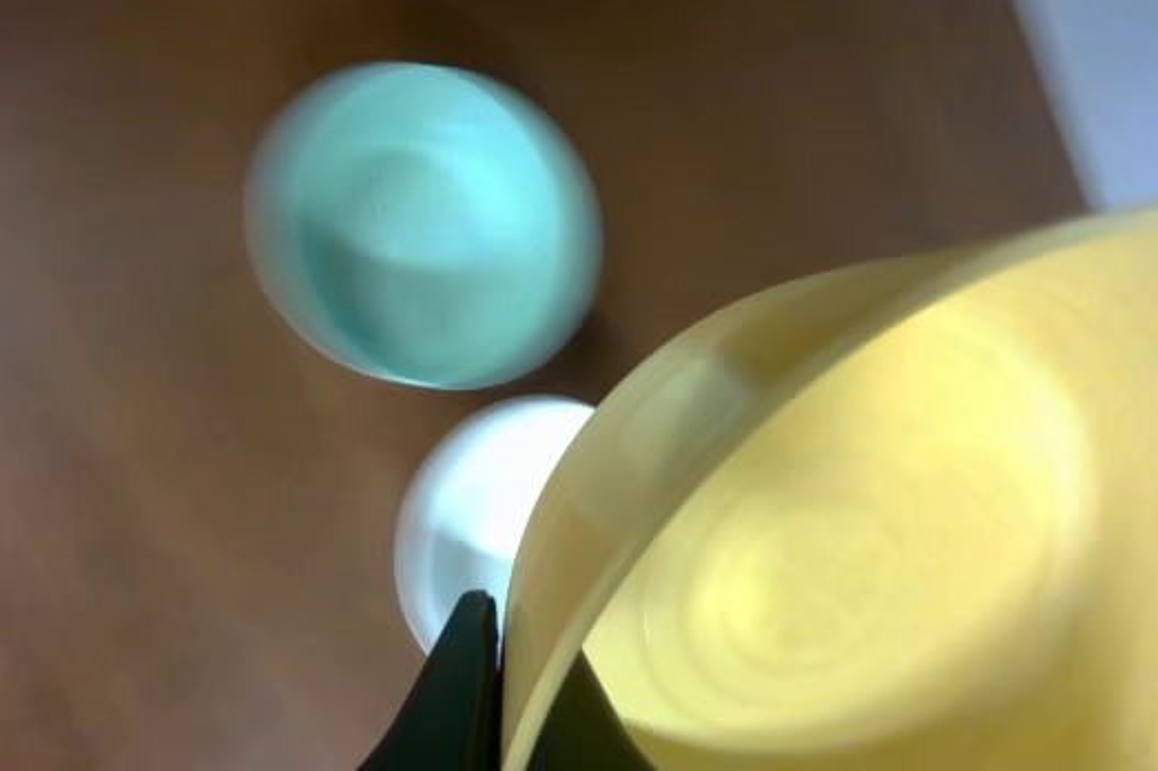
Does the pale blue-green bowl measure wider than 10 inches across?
no
